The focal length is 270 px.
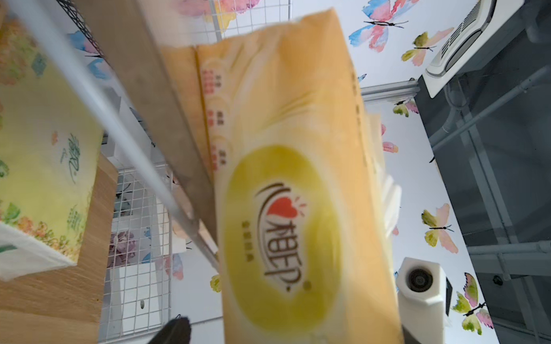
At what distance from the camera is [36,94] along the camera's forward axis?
0.167 metres

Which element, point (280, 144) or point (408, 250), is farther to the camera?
point (408, 250)

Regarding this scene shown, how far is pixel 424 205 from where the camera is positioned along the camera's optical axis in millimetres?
719

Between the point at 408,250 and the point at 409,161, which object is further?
the point at 409,161

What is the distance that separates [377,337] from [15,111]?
20.2cm

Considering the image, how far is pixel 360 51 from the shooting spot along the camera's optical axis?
2.088 ft

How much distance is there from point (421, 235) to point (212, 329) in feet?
1.898

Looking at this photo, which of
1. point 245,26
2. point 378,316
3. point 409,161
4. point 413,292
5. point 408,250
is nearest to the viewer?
point 378,316

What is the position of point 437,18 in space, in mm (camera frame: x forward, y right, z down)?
(595, 362, -320)

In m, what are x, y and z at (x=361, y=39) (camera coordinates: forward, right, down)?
(0.602, 0.194, -0.276)

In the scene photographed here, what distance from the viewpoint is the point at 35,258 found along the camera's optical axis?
0.544 feet

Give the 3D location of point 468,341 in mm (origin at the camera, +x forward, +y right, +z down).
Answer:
(615, 467, 384)

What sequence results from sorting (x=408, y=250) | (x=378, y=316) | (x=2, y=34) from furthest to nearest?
(x=408, y=250), (x=2, y=34), (x=378, y=316)

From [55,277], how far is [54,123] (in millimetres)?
126

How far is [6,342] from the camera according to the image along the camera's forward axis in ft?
0.580

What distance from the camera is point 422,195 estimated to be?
72.7 cm

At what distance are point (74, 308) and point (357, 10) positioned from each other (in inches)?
23.93

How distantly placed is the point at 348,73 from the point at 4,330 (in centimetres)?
25.5

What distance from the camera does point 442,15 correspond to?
59.1cm

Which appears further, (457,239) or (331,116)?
(457,239)

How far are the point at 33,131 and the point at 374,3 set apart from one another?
56.8 cm

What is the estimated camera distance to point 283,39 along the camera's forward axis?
7.1cm

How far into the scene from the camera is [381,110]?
2.615ft
